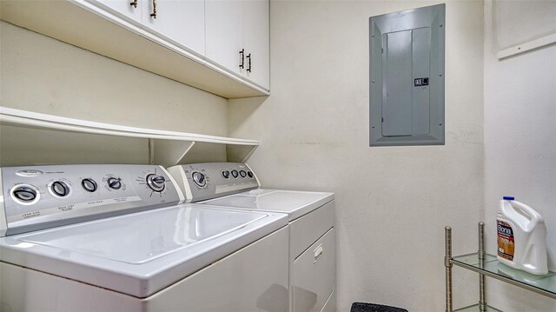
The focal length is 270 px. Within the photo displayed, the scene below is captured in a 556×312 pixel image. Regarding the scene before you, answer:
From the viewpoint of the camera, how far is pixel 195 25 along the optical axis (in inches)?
50.5

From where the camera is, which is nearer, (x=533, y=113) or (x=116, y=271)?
(x=116, y=271)

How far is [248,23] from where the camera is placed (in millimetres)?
1743

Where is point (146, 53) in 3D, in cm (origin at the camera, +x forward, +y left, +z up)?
(124, 60, 47)

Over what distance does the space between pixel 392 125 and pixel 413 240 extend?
70 cm

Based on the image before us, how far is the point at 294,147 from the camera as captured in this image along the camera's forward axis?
1.92m

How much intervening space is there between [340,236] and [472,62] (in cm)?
128

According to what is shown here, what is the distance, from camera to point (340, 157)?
1.80 metres

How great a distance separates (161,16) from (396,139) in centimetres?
140

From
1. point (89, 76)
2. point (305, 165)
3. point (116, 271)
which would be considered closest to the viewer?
point (116, 271)

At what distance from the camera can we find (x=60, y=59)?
3.62ft

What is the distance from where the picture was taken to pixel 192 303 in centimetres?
56

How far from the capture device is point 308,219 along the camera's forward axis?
1.27 metres

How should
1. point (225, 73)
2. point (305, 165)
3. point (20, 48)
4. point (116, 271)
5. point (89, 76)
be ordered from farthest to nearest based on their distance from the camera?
point (305, 165), point (225, 73), point (89, 76), point (20, 48), point (116, 271)

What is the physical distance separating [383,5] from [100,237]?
1.88 m

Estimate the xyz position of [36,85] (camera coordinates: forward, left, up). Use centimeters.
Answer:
(104, 92, 27)

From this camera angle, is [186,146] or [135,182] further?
[186,146]

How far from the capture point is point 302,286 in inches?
46.6

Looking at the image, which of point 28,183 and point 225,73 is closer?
point 28,183

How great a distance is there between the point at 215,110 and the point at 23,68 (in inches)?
44.1

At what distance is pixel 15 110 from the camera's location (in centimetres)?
75

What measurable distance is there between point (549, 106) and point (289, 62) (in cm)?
141

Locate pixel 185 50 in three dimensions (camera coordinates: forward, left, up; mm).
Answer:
(1247, 425, 482)
